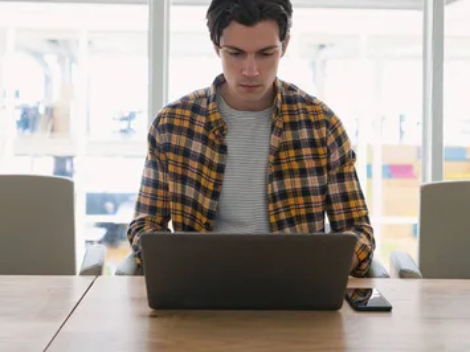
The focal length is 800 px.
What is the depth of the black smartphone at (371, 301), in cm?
165.8
